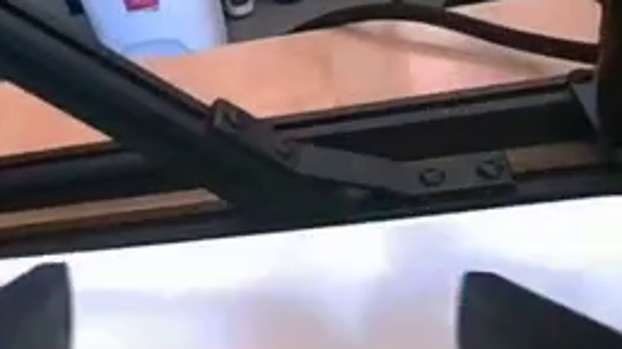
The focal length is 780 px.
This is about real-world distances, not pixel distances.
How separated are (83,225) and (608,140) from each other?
0.672 ft

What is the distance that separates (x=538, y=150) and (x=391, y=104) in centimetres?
6.2

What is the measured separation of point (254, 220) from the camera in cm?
28.9

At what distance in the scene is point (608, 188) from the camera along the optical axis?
0.281 metres

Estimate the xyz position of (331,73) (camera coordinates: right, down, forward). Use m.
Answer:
(0.009, -0.051, 0.401)

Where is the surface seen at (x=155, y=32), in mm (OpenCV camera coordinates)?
(-428, -389, 2106)

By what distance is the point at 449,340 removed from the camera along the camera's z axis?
0.601 ft

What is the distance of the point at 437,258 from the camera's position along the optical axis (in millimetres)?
176

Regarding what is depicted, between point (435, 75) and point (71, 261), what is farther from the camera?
point (435, 75)

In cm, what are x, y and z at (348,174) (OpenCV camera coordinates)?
(1.2, 0.0, 28.1)

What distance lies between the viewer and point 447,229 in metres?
0.177

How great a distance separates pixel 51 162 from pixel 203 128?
10.4 centimetres

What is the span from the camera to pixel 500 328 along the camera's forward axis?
9.9cm

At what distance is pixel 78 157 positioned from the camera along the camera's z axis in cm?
33.9

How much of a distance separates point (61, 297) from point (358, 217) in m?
0.193

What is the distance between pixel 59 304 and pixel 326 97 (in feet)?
0.971

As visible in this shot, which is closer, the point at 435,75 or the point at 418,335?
the point at 418,335

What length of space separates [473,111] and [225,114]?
0.330 ft

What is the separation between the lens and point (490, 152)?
0.299 metres

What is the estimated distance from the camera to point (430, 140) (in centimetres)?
32.2
